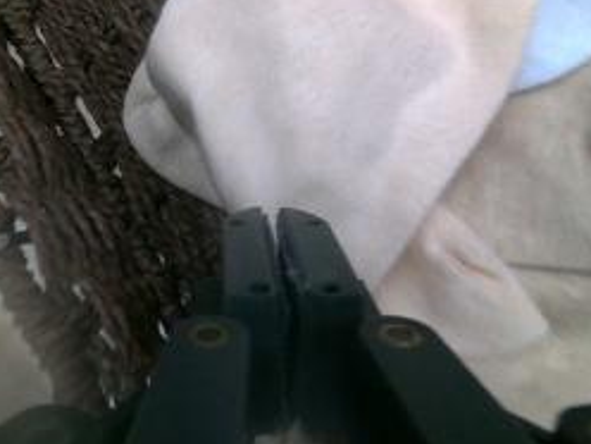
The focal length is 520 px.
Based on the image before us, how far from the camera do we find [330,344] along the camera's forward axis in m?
0.080

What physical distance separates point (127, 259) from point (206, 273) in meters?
0.024

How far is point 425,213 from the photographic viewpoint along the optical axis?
0.122 metres

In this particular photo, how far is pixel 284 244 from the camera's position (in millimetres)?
95

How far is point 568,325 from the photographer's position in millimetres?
131

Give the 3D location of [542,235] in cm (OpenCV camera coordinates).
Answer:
(5.6, 0.3, 12.7)

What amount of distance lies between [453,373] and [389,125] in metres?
0.066

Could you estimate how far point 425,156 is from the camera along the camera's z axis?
0.118 metres

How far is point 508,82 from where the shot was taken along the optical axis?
0.124m

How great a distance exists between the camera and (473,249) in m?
0.127

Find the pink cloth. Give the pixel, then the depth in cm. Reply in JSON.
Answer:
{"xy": [341, 63], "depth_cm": 11.8}

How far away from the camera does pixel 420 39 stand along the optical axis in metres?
0.119

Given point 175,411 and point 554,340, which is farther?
point 554,340

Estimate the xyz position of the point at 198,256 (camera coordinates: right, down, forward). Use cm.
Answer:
(-3.0, 1.1, 15.8)

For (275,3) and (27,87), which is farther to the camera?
(27,87)

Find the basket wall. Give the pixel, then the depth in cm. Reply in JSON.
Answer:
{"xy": [56, 89], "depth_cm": 15.5}

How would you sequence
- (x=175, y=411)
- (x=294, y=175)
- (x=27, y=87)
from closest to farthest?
(x=175, y=411), (x=294, y=175), (x=27, y=87)

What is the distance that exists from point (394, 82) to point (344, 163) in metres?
0.030

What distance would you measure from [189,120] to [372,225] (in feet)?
0.189
